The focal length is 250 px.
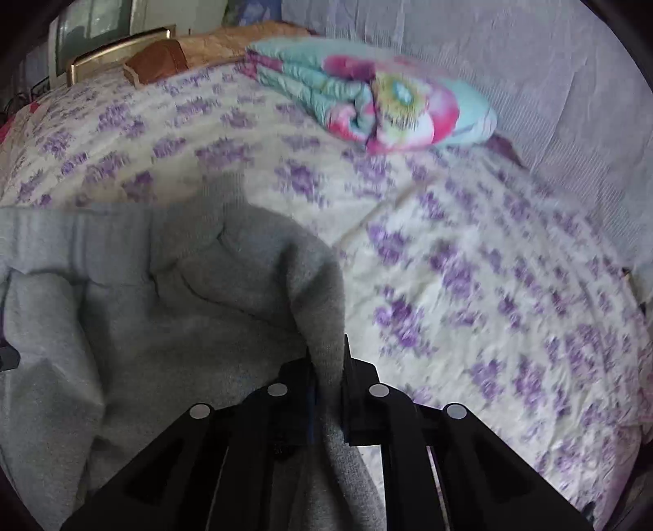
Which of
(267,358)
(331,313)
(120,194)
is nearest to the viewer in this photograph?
(331,313)

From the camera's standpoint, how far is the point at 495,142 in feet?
1.511

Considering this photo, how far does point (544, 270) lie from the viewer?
305 mm

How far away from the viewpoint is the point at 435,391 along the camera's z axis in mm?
173

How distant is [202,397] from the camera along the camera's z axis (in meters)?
0.114

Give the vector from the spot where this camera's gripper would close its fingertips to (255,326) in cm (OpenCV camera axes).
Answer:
(-4.4, -0.8, 1.2)

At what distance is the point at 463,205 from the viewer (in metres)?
0.319

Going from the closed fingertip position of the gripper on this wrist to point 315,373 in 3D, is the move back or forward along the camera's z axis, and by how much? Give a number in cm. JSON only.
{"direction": "back", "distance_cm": 3.4}

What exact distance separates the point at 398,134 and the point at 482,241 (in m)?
0.180

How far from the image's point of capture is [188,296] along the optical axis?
0.453 feet

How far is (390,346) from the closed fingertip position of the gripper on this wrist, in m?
0.075

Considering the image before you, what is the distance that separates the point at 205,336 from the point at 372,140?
0.297 m

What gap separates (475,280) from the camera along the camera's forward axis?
249mm

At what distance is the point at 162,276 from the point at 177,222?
1.43 inches

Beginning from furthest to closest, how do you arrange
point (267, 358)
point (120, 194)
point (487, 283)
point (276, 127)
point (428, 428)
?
1. point (276, 127)
2. point (487, 283)
3. point (120, 194)
4. point (267, 358)
5. point (428, 428)

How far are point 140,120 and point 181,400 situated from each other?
0.393m

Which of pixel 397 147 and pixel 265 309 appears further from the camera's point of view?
pixel 397 147

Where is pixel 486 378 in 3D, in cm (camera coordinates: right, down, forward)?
(14.9, 9.4, 18.8)

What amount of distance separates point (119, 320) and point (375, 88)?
351 mm

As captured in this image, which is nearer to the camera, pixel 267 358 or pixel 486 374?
pixel 267 358

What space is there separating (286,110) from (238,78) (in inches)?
8.24

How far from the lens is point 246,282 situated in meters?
0.133

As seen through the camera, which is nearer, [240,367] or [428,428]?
[428,428]

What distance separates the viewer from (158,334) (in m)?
0.126

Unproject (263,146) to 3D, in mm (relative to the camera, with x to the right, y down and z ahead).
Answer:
(-76, -154, 258)

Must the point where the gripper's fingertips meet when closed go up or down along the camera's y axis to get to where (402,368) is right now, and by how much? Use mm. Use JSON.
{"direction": "down", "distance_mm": 33}

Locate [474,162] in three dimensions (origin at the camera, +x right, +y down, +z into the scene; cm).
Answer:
(30.2, -23.8, 41.3)
